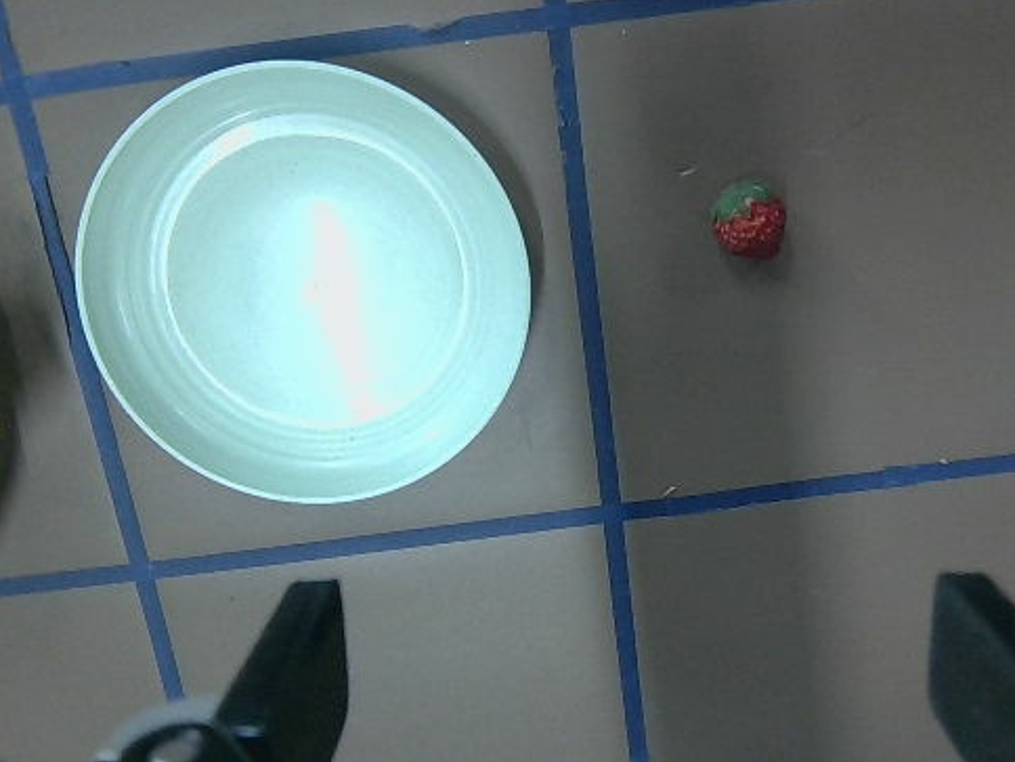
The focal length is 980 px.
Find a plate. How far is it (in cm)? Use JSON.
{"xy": [305, 276], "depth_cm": 44.7}
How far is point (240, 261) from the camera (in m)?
0.444
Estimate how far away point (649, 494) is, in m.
0.489
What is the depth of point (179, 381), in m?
0.453
